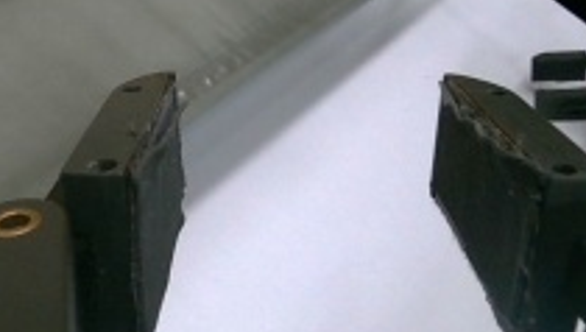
In camera coordinates, the spot at <517, 263> has a depth of 8.4 cm.
Seen from the camera, the spot at <509, 166> lies at a depth of 8.5 cm.
The spot at <506, 132> lies at roughly 9.0 cm from the camera.
